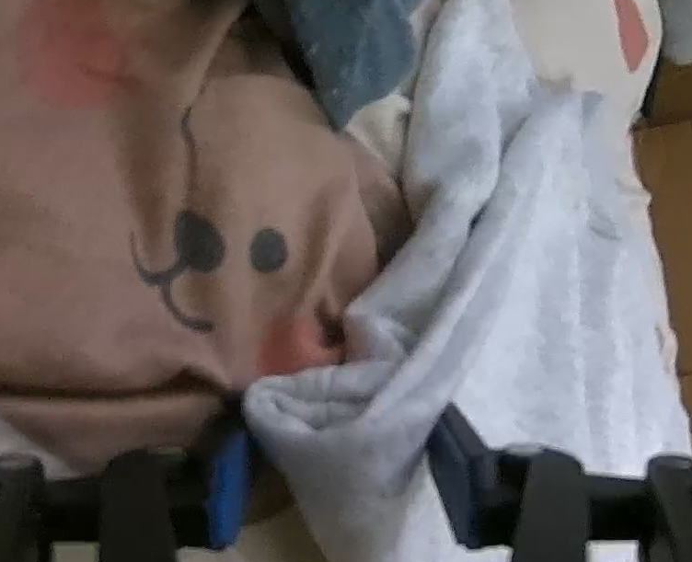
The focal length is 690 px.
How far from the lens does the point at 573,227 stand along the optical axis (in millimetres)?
339

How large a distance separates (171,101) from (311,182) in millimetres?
49

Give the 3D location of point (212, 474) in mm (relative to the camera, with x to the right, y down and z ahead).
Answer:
(-21, 30, 100)

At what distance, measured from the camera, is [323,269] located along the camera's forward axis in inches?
6.60

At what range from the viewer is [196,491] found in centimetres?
9.4

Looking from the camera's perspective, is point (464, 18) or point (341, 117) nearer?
point (341, 117)

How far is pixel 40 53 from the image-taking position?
0.112 meters

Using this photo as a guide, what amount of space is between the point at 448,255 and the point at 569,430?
0.372ft

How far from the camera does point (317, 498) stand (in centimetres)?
13.3

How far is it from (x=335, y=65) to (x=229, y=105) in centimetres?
3.3

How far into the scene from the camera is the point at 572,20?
40.9 centimetres

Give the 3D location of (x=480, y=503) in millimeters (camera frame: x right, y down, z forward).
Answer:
(20, 34, 98)

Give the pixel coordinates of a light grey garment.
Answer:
(534, 235)

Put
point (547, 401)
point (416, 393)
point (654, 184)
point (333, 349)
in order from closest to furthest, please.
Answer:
point (416, 393)
point (333, 349)
point (547, 401)
point (654, 184)

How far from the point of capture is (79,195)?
0.118 meters

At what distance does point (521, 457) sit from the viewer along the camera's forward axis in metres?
0.101

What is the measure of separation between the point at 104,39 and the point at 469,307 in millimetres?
113

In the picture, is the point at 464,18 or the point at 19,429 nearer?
the point at 19,429
